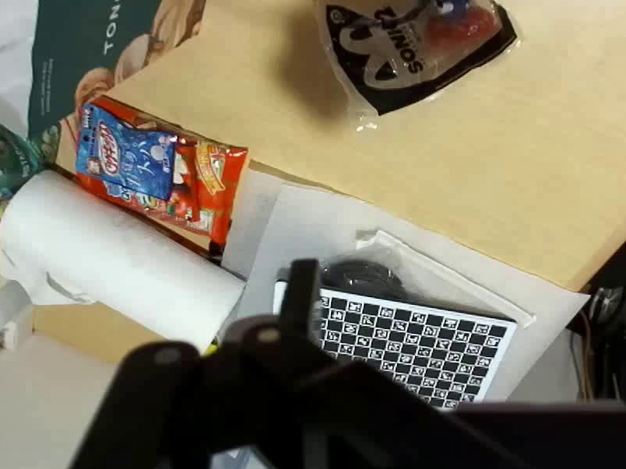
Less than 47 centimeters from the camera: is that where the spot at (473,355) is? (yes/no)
no
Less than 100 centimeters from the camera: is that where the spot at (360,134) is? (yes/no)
yes
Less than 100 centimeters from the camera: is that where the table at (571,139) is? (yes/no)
yes
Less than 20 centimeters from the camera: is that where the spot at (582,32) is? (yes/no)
no
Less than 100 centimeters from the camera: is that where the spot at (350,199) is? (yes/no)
yes
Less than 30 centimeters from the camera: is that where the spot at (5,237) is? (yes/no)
no
